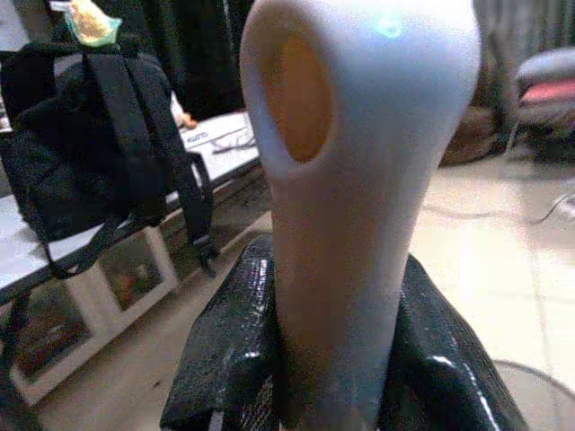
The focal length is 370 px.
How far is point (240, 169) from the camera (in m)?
0.72
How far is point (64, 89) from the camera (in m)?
0.42
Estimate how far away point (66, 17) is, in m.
0.44
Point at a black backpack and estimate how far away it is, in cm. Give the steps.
Pixel: (117, 168)
Opposite edges: (106, 47), (109, 245)
Span in the image = √((109 - 106)² + (245 - 47)²) = 198 px
Physical span ≈ 24.9 cm
Distance from the camera = focal length × physical span / span in the image = 370 × 24.9 / 198 = 46.5 cm
